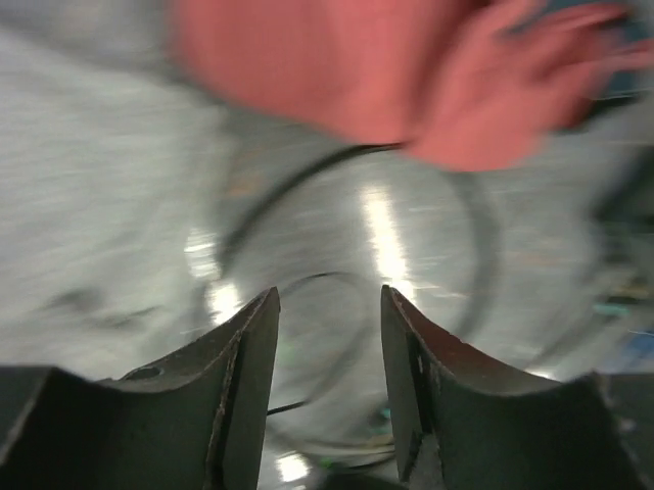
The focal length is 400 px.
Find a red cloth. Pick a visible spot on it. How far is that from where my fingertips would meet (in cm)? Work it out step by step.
Where the fingertips would meet: at (328, 296), depth: about 14.9 cm
Red cloth: at (434, 76), depth: about 26.0 cm
Forward = object depth - fingertip depth = 26.0 - 14.9 = 11.1 cm
Right of the fingertips: about 6.8 cm
Down from the fingertips: about -13.0 cm
Distance = sqrt(forward^2 + right^2 + down^2) = sqrt(11.1^2 + 6.8^2 + (-13.0)^2) = 18.4 cm
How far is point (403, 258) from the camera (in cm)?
31.8
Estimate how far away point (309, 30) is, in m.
0.24
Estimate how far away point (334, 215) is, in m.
0.30
